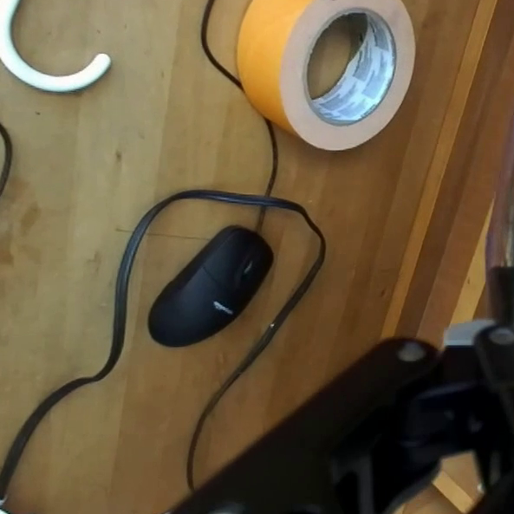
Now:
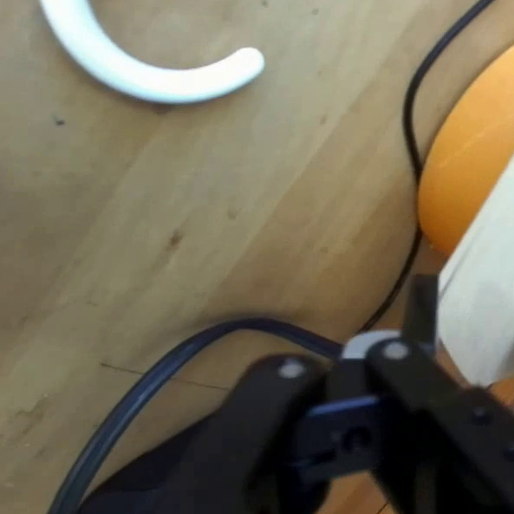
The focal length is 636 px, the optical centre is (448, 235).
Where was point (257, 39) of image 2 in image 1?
[104, 48]
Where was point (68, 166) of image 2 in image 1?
[50, 131]
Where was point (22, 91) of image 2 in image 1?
[17, 104]
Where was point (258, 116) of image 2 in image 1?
[126, 83]
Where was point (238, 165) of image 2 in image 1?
[130, 109]
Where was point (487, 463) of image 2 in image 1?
on the gripper
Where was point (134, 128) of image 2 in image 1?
[70, 106]
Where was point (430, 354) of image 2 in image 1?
on the gripper
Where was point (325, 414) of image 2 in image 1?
on the gripper
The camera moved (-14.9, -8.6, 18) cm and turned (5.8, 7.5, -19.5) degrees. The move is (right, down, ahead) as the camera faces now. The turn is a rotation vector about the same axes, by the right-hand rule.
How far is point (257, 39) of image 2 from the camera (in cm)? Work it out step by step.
Match in image 1: (104, 48)
Lens distortion: small
With the camera's turn undone = (104, 48) rotated by (-5.8, -7.5, 19.5) degrees = (82, -18)
Disparity in x = 82 - 257 = -175 px
Pixels from centre = 82 - 448 = -366 px
Depth = (focal length * move right - pixels from centre * move ahead) / disparity = (636 * (-14.9) - (-366) * 18) / (-175) = (-9476.4 - (-6588)) / (-175) = -2888.4 / (-175) = 16.5 cm
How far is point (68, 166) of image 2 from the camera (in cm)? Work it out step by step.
Match in image 1: (50, 131)
Lens distortion: small
With the camera's turn undone = (50, 131) rotated by (-5.8, -7.5, 19.5) degrees = (-11, 39)
Disparity in y = 39 - 166 = -127 px
Pixels from centre = 39 - 235 = -196 px
Depth = (focal length * move down - pixels from centre * move ahead) / disparity = (636 * (-8.6) - (-196) * 18) / (-127) = (-5469.6 - (-3528)) / (-127) = -1941.6 / (-127) = 15.3 cm
